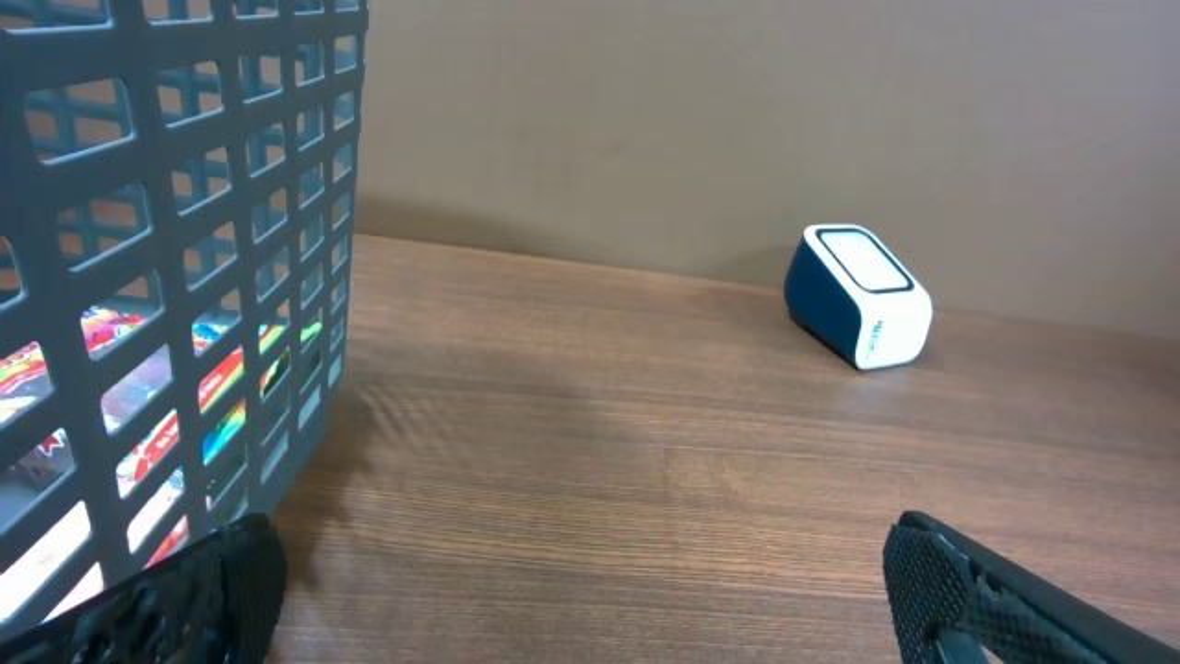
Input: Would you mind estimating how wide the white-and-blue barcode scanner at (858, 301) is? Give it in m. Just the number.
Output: 0.136
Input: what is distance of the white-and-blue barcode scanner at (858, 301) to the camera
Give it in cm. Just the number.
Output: 49.2
